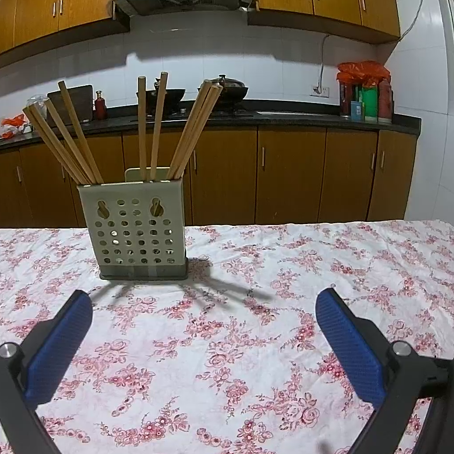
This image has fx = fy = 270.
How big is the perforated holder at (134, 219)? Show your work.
Actual size ≈ 15.4 cm
Opposite edges: (129, 169), (135, 279)
Apparent size = √((135 - 129)² + (279 - 169)²) = 110 px
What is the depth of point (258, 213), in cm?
162.2
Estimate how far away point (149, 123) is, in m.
1.411
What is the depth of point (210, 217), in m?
1.633
